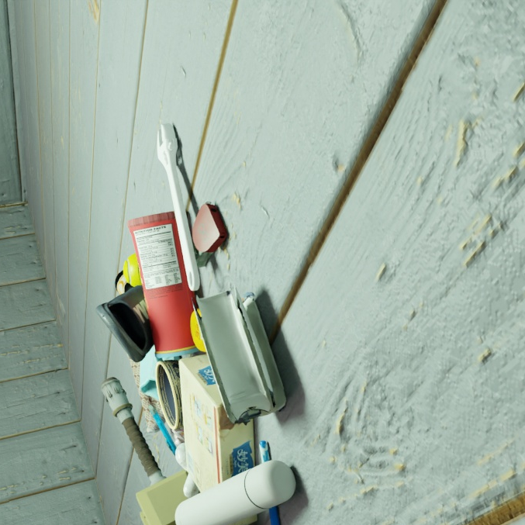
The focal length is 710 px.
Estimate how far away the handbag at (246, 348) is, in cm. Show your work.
Opposite edges: (220, 293), (259, 415)
Actual size parallel to the image plane ≈ 15.9 cm
Size in the image = √((259 - 220)² + (415 - 293)²) = 128 px
Distance = focal length × actual size / size in the image = 710 × 15.9 / 128 = 88.2 cm
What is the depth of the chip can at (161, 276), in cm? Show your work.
Opposite edges: (151, 214), (182, 355)
Actual size parallel to the image plane ≈ 22.1 cm
Size in the image = √((182 - 151)² + (355 - 214)²) = 144 px
Distance = focal length × actual size / size in the image = 710 × 22.1 / 144 = 109.0 cm
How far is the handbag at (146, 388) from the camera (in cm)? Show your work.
Opposite edges: (146, 354), (168, 435)
Actual size parallel to the image plane ≈ 16.9 cm
Size in the image = √((168 - 146)² + (435 - 354)²) = 84 px
Distance = focal length × actual size / size in the image = 710 × 16.9 / 84 = 142.8 cm
